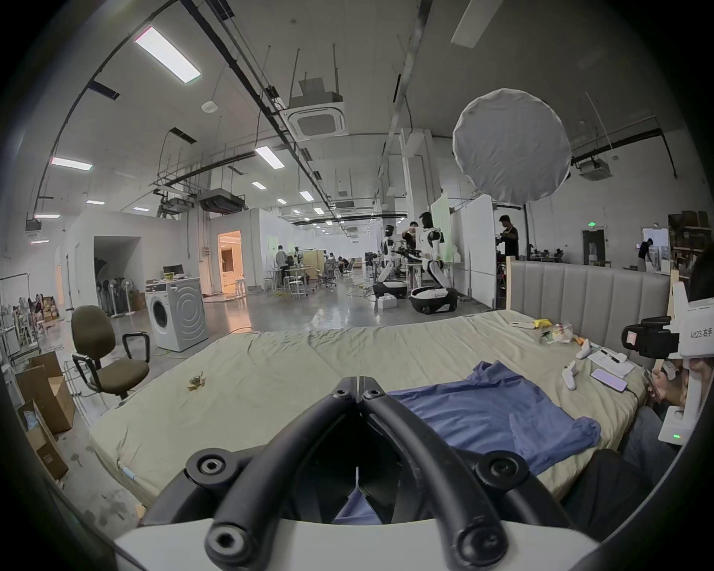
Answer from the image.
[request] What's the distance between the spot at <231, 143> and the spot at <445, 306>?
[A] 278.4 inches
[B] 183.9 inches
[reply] A
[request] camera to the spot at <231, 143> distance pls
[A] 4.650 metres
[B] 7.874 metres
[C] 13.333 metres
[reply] A
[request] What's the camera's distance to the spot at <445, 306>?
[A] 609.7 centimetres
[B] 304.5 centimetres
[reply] B
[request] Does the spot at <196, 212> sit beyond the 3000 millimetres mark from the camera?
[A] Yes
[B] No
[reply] A
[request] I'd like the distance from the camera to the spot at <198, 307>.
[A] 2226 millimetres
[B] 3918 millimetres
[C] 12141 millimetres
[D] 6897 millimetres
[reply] A
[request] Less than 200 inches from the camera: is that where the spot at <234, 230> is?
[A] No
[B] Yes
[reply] A
